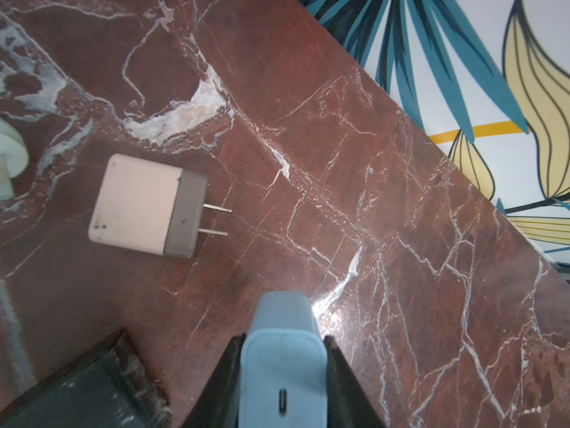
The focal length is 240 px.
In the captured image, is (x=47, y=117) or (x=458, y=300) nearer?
(x=47, y=117)

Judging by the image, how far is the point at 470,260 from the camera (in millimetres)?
231

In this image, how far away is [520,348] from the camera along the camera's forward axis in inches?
9.66

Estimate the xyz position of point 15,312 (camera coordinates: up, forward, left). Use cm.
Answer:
(-4.3, 11.1, 12.7)

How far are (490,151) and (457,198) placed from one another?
3.50 inches

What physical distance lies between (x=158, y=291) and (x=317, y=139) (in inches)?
5.58

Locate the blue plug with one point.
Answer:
(284, 370)

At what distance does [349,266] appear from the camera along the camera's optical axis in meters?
0.181

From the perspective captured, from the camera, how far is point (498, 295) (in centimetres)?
24.1

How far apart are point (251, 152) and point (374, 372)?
17.4 centimetres

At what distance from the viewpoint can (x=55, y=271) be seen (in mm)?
118

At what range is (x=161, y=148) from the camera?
0.464 ft

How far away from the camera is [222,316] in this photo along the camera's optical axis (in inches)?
5.70

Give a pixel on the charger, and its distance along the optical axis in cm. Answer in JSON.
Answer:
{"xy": [140, 207], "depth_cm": 11.1}

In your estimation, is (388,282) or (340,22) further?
(340,22)

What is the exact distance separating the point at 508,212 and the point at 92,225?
0.451 meters

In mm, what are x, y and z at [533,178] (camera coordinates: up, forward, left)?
(37, 270, -274)

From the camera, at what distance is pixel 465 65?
21.5 centimetres
